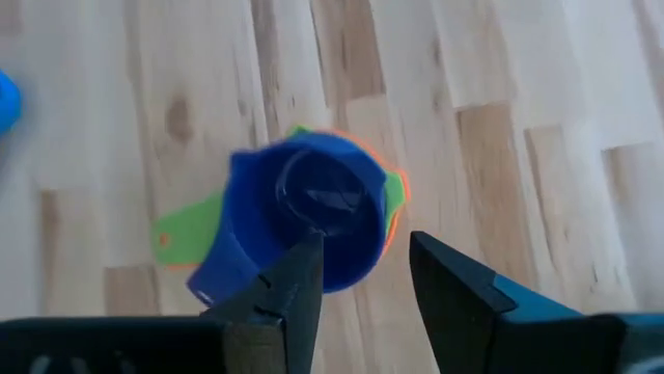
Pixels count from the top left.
**Question:** In gripper-forward terms, how far away is the purple cup @ column 310, row 224 from the tips?
**Answer:** approximately 7.6 centimetres

**Question:** What lateral offset do the fingertips have to make up to be aligned with the purple cup @ column 310, row 224?
**Answer:** left 2.7 centimetres

